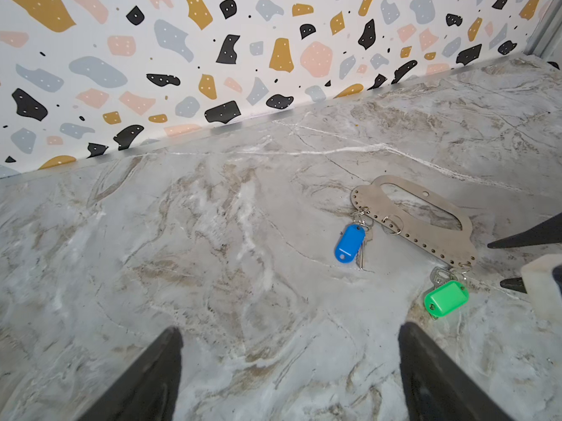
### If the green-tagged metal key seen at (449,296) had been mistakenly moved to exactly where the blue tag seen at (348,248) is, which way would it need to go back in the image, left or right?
right

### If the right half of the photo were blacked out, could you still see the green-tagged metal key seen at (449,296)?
no

